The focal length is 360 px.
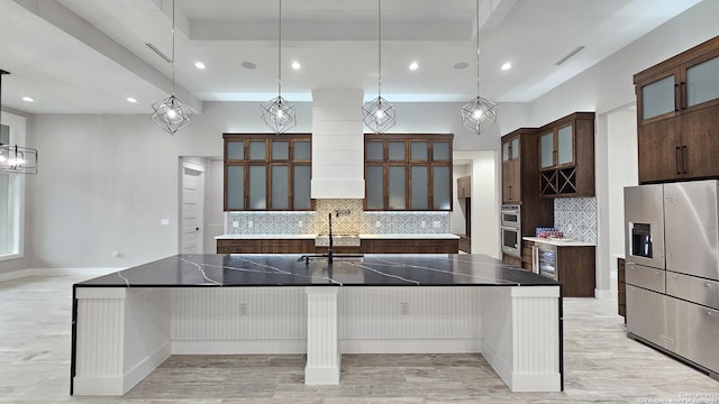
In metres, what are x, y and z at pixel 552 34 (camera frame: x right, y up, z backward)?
(2.17, 1.89, -4.07)

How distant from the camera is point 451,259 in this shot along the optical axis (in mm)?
3355

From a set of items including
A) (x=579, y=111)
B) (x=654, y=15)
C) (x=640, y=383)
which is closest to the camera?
(x=640, y=383)

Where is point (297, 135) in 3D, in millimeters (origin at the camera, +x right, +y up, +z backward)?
(-1043, 1118, -6051)

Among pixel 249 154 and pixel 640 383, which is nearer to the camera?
pixel 640 383

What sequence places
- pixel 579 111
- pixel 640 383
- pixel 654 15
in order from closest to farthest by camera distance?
pixel 640 383 → pixel 654 15 → pixel 579 111

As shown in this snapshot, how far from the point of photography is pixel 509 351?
8.35 ft

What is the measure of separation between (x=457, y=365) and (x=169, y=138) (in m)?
6.21

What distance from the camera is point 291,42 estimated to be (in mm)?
4180

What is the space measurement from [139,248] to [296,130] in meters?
3.63

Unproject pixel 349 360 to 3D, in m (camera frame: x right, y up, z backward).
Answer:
(-0.08, -1.31, -2.98)

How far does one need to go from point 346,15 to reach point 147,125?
4.68m

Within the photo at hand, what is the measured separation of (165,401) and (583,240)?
5.35 meters

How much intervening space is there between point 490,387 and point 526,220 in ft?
12.6

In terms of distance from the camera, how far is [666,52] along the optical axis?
12.8 ft

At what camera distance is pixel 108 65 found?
4.38 m

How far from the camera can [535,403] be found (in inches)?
92.3

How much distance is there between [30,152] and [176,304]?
5825mm

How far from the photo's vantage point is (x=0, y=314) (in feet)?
14.1

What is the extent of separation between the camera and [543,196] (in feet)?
18.7

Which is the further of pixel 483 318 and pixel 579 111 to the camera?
pixel 579 111

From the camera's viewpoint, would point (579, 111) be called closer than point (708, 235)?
No

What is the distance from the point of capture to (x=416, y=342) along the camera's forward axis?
3.11 metres
